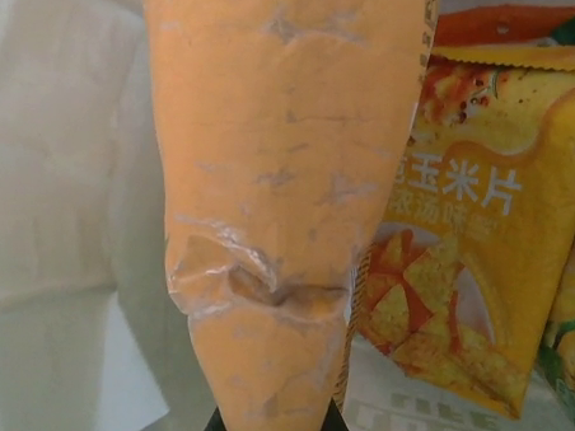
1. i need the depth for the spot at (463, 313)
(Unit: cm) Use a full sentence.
The spot at (463, 313) has a depth from the camera of 20.1cm.
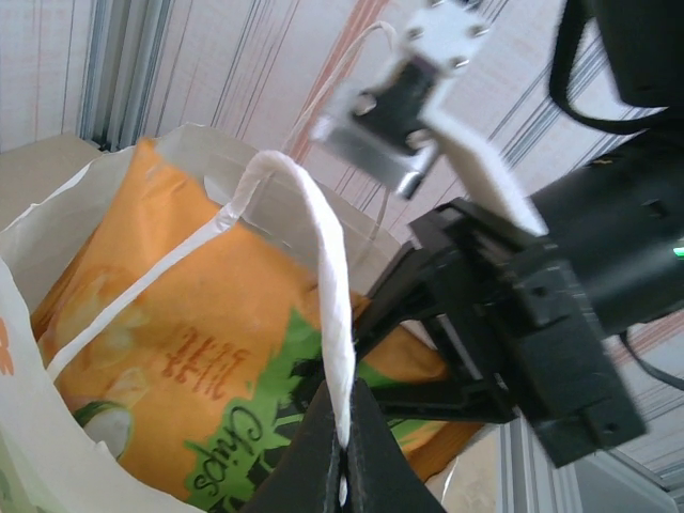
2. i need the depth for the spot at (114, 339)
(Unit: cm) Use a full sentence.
The spot at (114, 339) has a depth from the camera of 15.6cm.
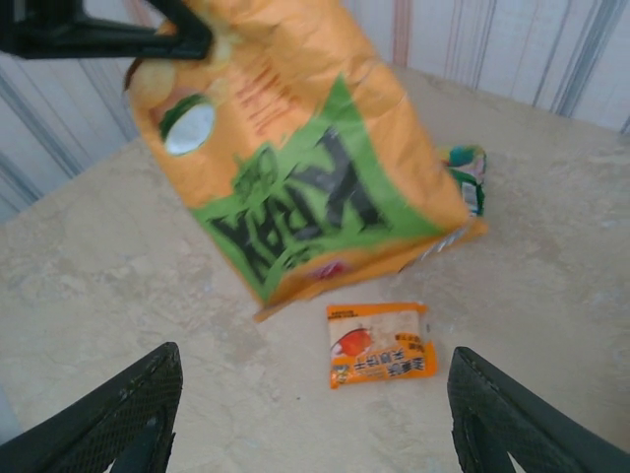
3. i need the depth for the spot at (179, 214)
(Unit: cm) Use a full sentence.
The spot at (179, 214) has a depth from the camera of 51.4cm.
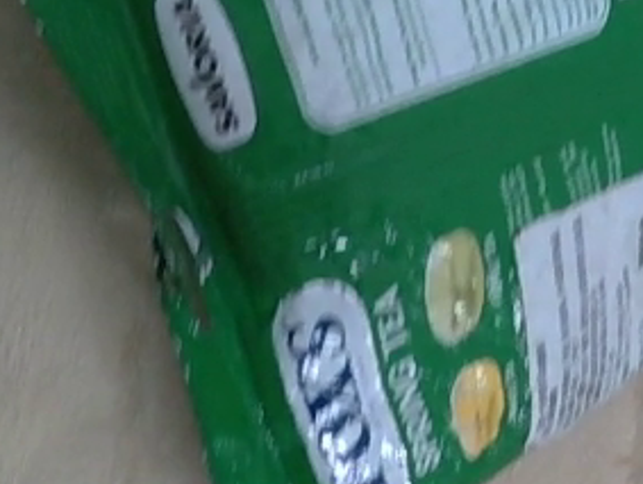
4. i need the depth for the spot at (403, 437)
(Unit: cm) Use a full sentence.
The spot at (403, 437) has a depth from the camera of 14.3cm.
